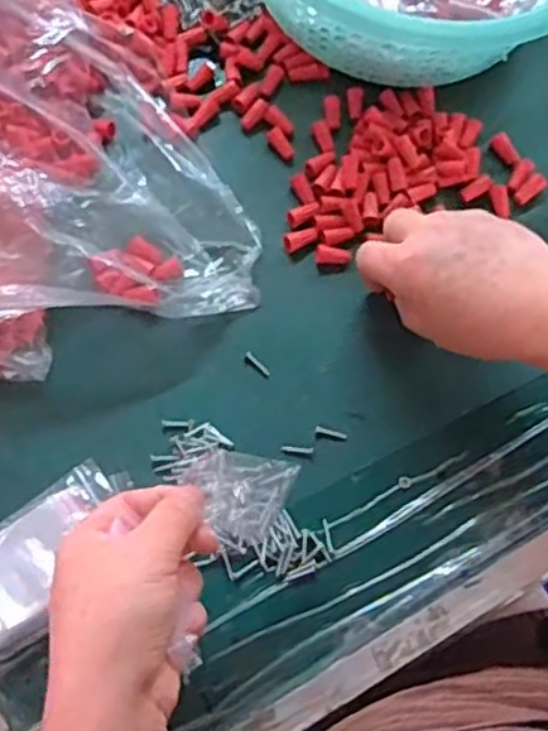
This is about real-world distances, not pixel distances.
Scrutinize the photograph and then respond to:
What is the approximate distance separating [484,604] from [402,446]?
105 mm

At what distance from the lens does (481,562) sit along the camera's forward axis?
48.4 centimetres

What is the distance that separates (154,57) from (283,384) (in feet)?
0.83

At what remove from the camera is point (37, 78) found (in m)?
0.52

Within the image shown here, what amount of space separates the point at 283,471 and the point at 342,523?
4.7cm

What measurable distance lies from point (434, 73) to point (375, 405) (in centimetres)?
23.3

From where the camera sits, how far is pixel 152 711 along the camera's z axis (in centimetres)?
33.1

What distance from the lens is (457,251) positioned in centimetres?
44.2

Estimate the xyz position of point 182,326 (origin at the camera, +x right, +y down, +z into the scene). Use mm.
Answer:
(-60, -26, 517)

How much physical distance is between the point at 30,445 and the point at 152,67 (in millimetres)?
277

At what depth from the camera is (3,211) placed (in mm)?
498

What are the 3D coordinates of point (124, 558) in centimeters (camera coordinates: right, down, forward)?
(-6.6, 8.4, 34.6)

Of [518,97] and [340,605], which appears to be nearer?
[340,605]

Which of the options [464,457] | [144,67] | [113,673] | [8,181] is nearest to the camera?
[113,673]

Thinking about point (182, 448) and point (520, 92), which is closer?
point (182, 448)

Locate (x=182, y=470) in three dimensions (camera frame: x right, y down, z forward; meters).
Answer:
(-0.056, 0.064, 0.484)

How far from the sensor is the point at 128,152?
0.55 metres

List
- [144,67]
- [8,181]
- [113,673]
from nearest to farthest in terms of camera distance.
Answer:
[113,673] < [8,181] < [144,67]

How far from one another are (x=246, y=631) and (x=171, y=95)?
36.5cm

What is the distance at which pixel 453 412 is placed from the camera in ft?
1.69

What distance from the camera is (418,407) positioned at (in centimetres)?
51.4

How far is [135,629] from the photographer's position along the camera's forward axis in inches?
12.92

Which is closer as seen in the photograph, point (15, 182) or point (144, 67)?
point (15, 182)
